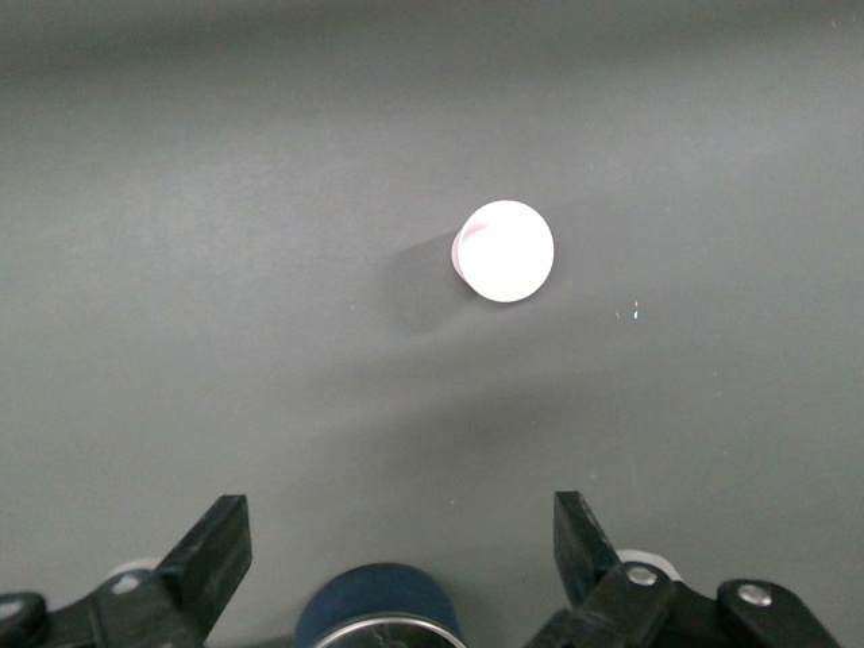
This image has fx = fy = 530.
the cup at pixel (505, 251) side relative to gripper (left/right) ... right
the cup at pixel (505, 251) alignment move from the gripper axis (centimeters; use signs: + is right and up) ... 6, 10
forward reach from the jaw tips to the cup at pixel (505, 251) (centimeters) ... 25
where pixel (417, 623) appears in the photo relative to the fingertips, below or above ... below
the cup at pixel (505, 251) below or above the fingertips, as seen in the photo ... above
